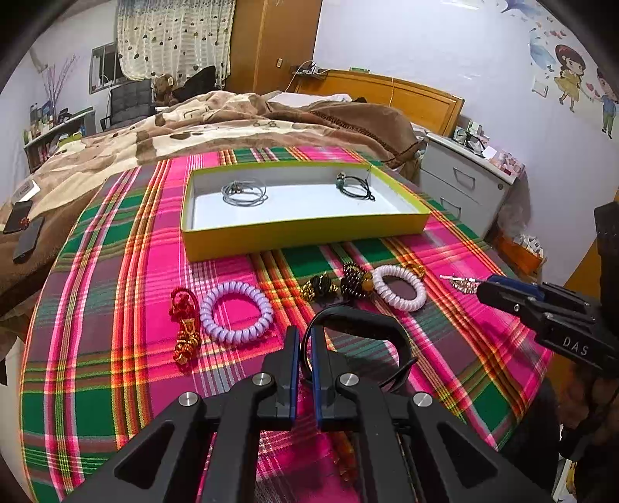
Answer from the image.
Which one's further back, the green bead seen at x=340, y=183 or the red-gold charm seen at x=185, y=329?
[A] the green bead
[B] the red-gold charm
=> [A] the green bead
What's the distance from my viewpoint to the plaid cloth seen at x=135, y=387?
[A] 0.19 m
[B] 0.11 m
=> [B] 0.11 m
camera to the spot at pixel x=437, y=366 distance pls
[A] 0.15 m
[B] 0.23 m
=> [A] 0.15 m
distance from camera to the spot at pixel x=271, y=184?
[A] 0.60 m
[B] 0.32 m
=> [B] 0.32 m
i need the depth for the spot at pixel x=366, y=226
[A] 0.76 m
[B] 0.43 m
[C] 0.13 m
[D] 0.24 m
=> [D] 0.24 m
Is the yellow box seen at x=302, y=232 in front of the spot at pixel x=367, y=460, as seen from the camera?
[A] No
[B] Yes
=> [A] No
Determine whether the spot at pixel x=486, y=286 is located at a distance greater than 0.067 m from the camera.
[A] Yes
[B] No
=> [A] Yes
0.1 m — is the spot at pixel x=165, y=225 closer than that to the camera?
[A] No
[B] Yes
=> [A] No
